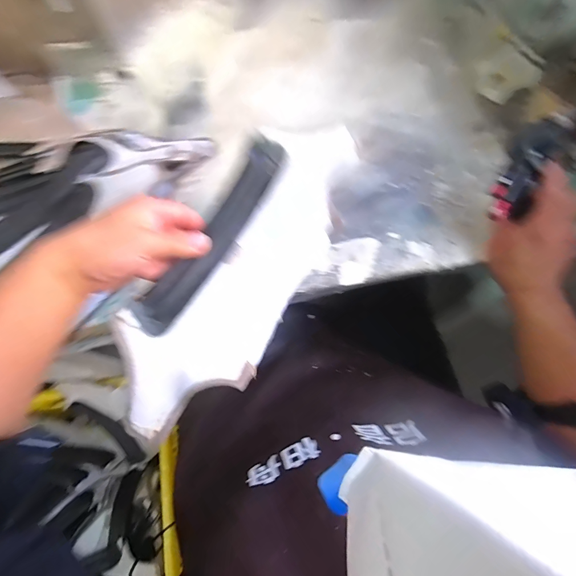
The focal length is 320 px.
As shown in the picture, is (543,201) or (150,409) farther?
(543,201)

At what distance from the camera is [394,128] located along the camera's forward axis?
0.547 metres

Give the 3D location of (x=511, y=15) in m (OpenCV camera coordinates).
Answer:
(0.450, -0.549, 0.652)

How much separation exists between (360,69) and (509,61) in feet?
1.004

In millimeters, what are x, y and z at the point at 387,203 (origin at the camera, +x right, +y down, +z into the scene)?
(151, -128, 492)

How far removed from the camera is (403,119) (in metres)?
0.557

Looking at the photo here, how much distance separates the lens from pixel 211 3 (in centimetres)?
62.2

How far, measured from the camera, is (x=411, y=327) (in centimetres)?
49.4

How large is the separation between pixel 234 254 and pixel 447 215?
13.11 inches

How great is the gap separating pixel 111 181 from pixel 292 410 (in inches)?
15.66

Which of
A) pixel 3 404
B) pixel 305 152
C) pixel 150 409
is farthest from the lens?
pixel 305 152

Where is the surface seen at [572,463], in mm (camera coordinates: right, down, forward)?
(329, 203, 374)

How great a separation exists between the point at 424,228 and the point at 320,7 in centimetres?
54.6

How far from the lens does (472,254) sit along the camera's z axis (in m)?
0.459

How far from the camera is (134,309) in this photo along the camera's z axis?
1.018 ft

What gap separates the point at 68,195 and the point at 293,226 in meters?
0.335

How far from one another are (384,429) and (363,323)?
0.623 ft

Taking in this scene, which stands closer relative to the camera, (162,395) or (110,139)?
(162,395)

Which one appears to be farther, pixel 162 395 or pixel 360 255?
pixel 360 255

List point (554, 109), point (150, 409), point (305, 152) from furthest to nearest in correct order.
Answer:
point (554, 109) > point (305, 152) > point (150, 409)

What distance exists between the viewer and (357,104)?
0.547 m

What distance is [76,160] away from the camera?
47.2 cm

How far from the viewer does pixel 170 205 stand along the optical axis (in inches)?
12.91
